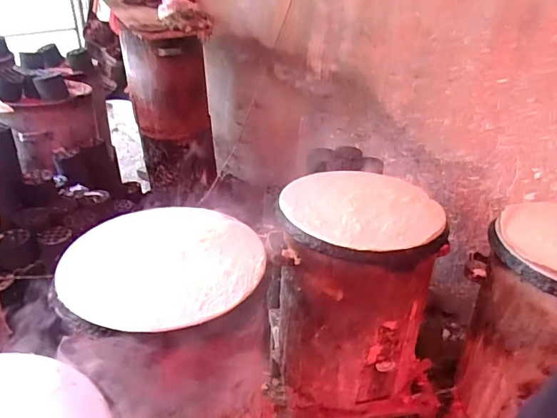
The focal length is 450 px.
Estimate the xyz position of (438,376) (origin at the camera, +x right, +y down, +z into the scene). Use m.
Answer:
(0.656, 0.684, 1.864)

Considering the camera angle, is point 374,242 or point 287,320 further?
point 287,320

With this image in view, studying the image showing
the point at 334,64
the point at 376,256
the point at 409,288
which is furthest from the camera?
the point at 334,64

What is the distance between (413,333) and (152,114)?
1600mm

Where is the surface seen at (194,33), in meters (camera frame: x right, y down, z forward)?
(-0.333, -0.696, 1.811)

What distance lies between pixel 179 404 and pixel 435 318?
55.02 inches

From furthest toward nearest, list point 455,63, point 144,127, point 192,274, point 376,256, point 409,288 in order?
1. point 144,127
2. point 455,63
3. point 409,288
4. point 376,256
5. point 192,274

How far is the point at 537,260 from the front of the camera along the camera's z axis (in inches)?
37.10

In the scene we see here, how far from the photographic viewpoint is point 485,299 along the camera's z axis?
1.110 m

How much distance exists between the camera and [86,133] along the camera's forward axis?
194.0 centimetres

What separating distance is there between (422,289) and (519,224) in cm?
26.4

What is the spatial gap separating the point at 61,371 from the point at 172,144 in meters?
1.758

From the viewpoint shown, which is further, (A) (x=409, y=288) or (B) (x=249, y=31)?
(B) (x=249, y=31)

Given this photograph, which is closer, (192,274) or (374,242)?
(192,274)

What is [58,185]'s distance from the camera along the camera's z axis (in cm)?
168.9

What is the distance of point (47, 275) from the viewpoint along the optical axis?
1.420 metres

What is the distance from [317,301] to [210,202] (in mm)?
1585

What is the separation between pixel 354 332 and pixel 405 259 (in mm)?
231

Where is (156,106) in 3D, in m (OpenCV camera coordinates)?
(-0.568, -0.479, 2.124)

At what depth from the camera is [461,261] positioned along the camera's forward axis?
76.03 inches

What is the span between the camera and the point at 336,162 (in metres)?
1.570

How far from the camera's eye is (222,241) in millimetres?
918

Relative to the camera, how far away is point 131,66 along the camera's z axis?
6.621ft
